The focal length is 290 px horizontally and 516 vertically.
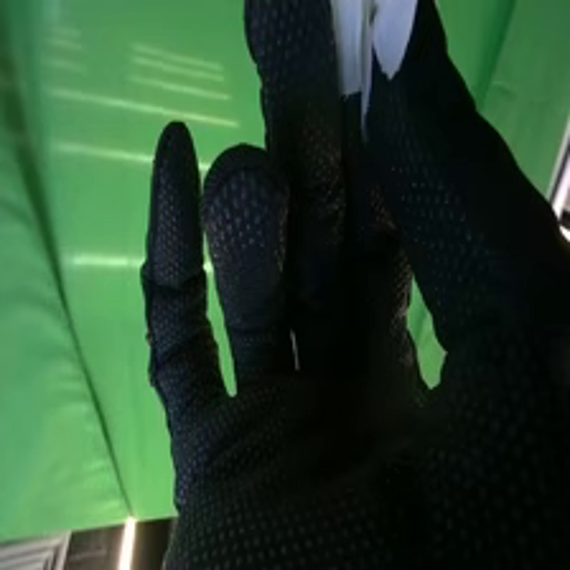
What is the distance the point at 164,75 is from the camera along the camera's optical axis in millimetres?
629

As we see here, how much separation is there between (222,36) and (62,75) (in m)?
0.339

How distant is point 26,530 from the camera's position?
0.886 metres

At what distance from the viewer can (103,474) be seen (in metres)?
0.910

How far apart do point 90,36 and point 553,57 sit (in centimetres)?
122.4

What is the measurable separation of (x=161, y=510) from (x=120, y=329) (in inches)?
18.06

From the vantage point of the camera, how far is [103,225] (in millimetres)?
698

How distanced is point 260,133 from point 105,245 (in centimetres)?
41.8

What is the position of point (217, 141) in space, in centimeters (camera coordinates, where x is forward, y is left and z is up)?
(68.6, 16.8, 19.0)

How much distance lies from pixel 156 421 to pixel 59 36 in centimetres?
60.1

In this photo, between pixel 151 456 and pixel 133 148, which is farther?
pixel 151 456

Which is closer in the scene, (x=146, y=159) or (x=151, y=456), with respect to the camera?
(x=146, y=159)

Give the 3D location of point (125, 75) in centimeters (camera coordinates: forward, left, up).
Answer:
(61.9, 35.2, 25.3)

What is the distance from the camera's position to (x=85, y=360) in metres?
0.786

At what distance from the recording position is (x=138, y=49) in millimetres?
609

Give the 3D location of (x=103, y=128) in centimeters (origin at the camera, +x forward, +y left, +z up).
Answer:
(64.2, 41.6, 19.5)

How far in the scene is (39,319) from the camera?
72.4 centimetres

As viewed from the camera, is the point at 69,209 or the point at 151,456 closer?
the point at 69,209

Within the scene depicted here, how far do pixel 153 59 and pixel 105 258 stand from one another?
310 mm

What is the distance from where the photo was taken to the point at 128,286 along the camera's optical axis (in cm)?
74.9

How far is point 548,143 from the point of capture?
0.939 m
